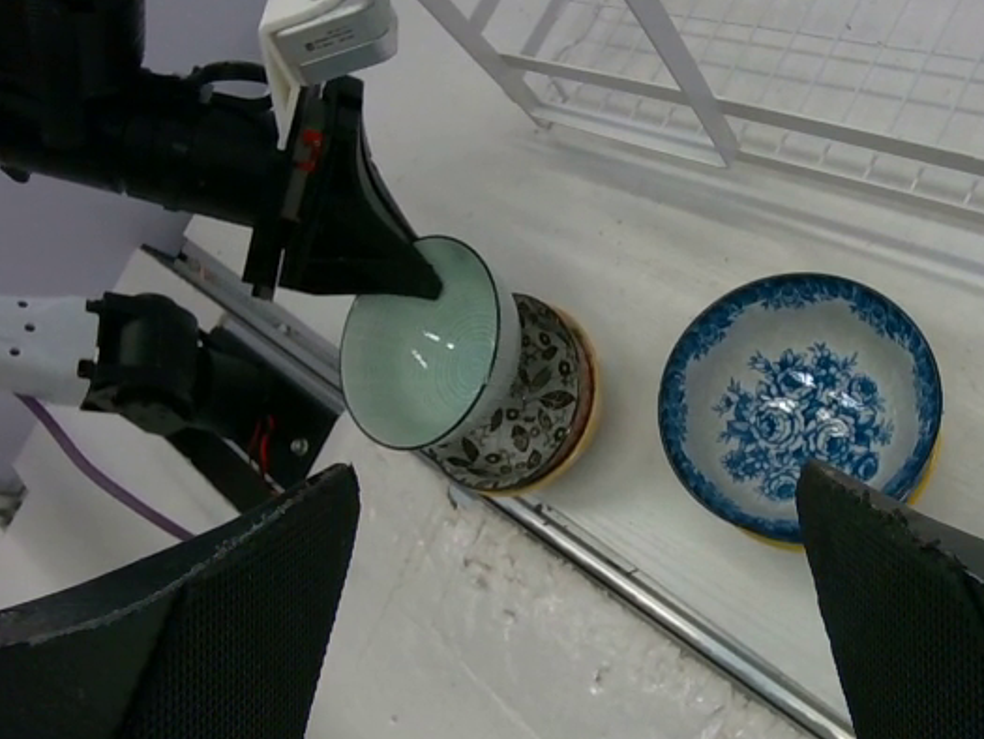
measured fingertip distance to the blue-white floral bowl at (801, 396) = 9 in.
